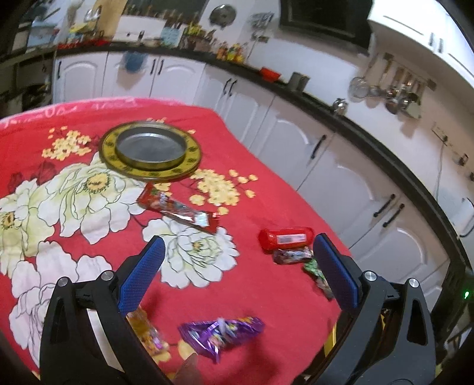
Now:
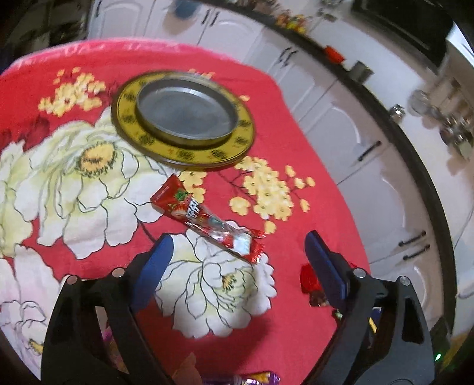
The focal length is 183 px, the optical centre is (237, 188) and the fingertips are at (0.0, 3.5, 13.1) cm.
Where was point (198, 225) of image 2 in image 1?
[169, 210]
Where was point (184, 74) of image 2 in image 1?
[144, 122]
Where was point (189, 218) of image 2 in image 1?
[162, 206]
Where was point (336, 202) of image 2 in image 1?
[281, 188]
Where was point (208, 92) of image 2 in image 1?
[163, 133]
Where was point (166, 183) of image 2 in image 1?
[145, 188]
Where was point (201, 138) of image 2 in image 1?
[163, 161]
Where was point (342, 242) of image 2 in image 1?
[294, 216]
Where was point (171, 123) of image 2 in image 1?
[141, 156]
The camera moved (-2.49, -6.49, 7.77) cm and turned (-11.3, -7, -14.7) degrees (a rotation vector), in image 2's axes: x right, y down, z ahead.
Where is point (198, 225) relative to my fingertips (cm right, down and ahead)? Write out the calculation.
In image 1: (169, 210)
Lens distortion: small
Without the rotation = (169, 210) rotated by (11.3, 7, 14.7) degrees = (194, 159)
Shift in y = 159 - 225 = -66 px
Pixels from centre = 159 - 188 = -29 px
Depth = (focal length · move down - pixels from centre · move ahead) / shift = (183 · (-6.49) - (-29) · 7.77) / (-66) = (-1187.67 - (-225.33)) / (-66) = -962.34 / (-66) = 14.6 cm
Right of the camera = (x - centre x) · depth / focal length = (198 - 237) · 14.6 / 183 = -3.1 cm
Down from the camera = (y - centre y) · depth / focal length = (225 - 188) · 14.6 / 183 = 3.0 cm
From the fingertips = (right, down, depth) - fingertips = (-3.1, 3.0, 14.6) - (0.0, 3.5, 13.1) = (-3.1, -0.5, 1.5) cm
Would closing now pinch that exact spot? no
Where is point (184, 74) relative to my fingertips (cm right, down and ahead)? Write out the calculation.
In image 1: (144, 122)
Lens distortion: too large to triangulate
Estimated depth ≈ 24.5 cm
Right of the camera ≈ -8.5 cm
Down from the camera ≈ -18.5 cm
From the fingertips = (right, down, depth) - fingertips = (-8.5, -18.5, 24.5) - (0.0, 3.5, 13.1) = (-8.5, -22.0, 11.4) cm
Would closing now pinch that exact spot? no
